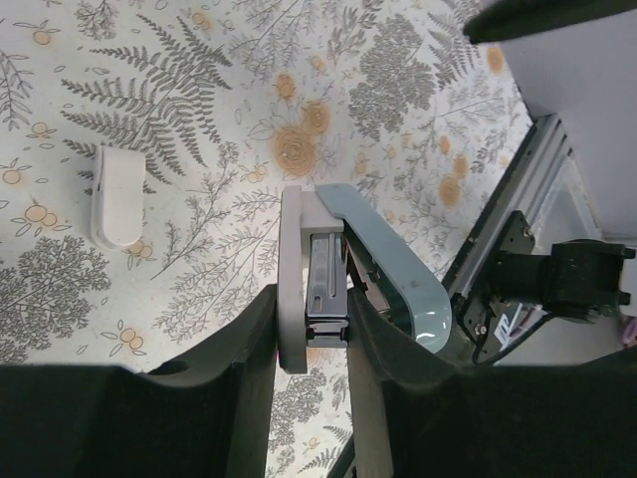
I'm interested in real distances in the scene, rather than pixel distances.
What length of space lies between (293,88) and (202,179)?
12.0 cm

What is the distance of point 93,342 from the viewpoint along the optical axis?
0.252 m

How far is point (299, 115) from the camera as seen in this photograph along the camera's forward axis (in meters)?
0.345

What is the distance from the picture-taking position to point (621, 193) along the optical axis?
675 millimetres

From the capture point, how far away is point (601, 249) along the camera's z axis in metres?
0.405

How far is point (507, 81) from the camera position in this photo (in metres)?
0.548

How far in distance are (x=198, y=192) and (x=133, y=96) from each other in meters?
0.078

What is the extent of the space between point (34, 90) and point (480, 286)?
1.575 feet

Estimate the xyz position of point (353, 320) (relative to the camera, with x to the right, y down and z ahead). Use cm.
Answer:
(1.0, 2.2, 11.2)

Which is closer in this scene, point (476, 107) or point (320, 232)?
point (320, 232)

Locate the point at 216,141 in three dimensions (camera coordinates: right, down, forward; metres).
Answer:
(-0.081, -0.080, 0.301)

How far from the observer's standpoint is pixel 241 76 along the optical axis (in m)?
0.312

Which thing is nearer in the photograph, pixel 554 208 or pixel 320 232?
pixel 320 232

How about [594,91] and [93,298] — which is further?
[594,91]

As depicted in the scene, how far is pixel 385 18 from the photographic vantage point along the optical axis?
16.04 inches

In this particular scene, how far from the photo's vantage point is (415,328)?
12.0 cm

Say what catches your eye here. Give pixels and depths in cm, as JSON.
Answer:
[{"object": "stapler", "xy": [390, 267], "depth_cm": 13.4}]

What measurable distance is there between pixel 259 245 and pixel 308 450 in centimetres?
19.3
